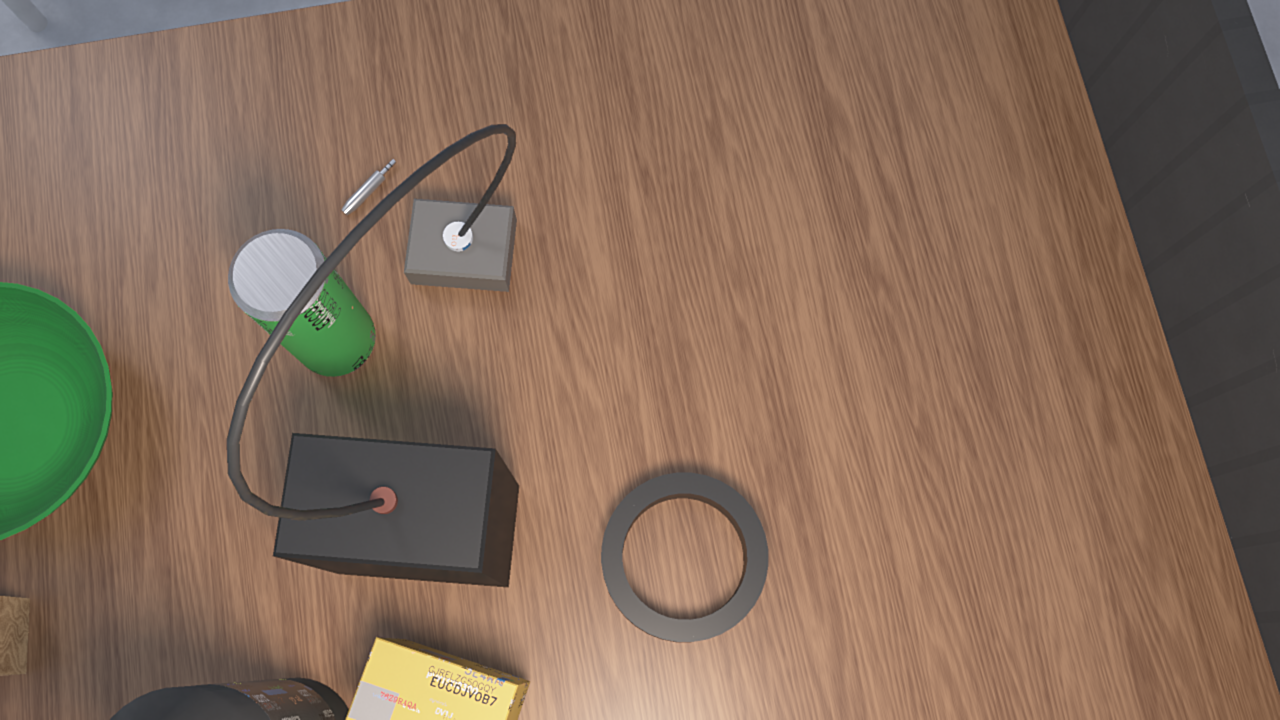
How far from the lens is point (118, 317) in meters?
0.74

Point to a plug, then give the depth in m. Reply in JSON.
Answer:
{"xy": [366, 189], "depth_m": 0.753}

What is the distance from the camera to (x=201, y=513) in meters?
0.70

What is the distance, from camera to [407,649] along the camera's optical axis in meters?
0.60

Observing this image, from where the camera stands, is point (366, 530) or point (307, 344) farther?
point (307, 344)

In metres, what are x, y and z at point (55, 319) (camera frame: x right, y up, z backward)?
(-0.369, 0.026, -0.705)

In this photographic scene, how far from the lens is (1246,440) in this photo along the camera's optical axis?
0.67 m

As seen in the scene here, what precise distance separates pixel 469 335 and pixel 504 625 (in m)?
0.19

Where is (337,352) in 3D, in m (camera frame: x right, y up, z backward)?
(-0.184, 0.005, -0.681)

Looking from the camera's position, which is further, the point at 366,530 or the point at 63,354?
the point at 63,354

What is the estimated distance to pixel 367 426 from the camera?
72.0 cm

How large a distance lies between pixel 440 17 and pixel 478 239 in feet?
0.61

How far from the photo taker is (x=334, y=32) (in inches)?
31.16

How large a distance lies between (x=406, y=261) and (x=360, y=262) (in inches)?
1.82

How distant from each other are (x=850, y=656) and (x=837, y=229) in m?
0.28

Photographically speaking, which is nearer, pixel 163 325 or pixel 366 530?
pixel 366 530

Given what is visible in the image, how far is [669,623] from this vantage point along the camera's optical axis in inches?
26.28

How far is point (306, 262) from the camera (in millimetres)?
606
